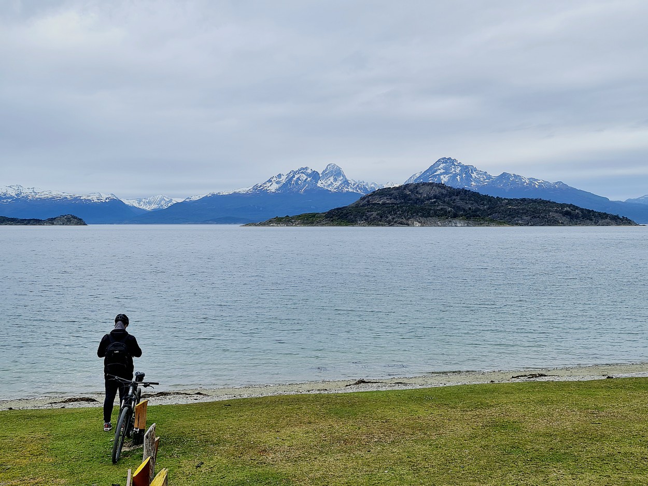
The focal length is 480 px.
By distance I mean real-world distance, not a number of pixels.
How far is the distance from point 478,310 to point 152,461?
4309 centimetres

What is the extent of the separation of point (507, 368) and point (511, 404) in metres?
11.9

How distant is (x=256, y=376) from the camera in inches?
1029

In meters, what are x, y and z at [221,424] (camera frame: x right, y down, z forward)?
(-3.19, 5.61, 14.85)

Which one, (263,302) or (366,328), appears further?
(263,302)

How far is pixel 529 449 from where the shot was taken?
11914mm

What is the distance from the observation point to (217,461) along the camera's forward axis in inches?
456

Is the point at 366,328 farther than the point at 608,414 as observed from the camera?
Yes

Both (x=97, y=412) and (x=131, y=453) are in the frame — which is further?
(x=97, y=412)

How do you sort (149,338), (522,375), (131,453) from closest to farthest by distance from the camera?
1. (131,453)
2. (522,375)
3. (149,338)

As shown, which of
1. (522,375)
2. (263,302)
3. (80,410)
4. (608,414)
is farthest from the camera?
(263,302)

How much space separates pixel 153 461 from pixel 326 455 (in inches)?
247

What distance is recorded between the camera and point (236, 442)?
1305cm

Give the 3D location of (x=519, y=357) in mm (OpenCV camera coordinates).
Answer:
(12047, 7088, 29594)

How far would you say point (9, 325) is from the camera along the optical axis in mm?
39312

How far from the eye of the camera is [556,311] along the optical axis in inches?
1769

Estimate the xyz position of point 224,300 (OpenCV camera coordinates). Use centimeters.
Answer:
(-1101, 637, 5288)

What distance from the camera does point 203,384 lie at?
81.3ft

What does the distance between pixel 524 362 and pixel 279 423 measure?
19.3 meters

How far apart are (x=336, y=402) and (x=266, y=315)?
88.9 feet

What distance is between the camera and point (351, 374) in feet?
86.5

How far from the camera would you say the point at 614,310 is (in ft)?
149

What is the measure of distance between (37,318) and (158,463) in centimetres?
3736
